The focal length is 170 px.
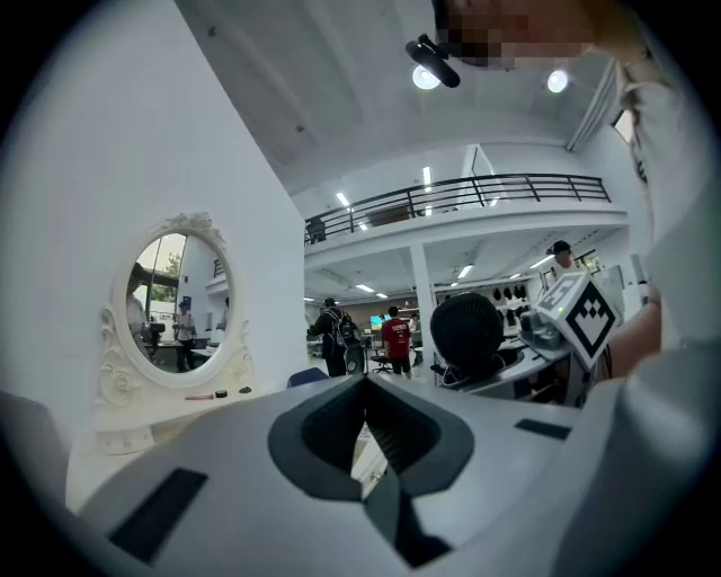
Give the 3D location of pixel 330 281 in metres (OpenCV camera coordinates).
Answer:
(-0.768, -0.206, 4.215)

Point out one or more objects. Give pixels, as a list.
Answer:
- oval mirror (175,299)

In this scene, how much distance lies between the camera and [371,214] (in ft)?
9.91

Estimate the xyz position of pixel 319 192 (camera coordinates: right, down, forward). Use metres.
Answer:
(-1.175, -2.734, 4.328)

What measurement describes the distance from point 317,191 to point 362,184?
1.27 meters

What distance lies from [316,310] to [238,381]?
5009mm

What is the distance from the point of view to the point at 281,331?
3.085 ft

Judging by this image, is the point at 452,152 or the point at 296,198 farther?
the point at 296,198

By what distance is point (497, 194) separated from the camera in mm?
2303

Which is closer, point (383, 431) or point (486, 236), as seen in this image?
point (383, 431)

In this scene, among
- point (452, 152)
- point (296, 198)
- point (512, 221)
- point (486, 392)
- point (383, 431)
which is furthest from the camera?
point (296, 198)

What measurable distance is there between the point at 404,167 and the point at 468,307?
4691mm

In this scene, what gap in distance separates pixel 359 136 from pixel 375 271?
299.3 centimetres

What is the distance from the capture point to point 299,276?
3.927 feet

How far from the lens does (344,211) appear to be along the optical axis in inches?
132.52

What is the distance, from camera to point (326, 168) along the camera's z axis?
360.1cm

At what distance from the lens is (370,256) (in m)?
2.95

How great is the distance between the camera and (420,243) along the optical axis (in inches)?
98.39
